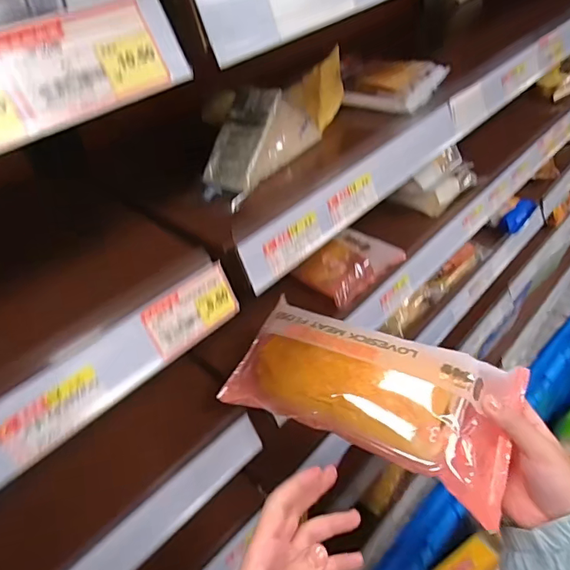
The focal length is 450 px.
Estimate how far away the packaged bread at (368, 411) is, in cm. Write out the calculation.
Edges: (259, 330), (511, 452)
Physical size ≈ 23.4 cm
Size in the image = √((511 − 259)² + (452 − 330)²) = 280 px
Depth = focal length × physical size / size in the image = 450 × 23.4 / 280 = 37.6 cm
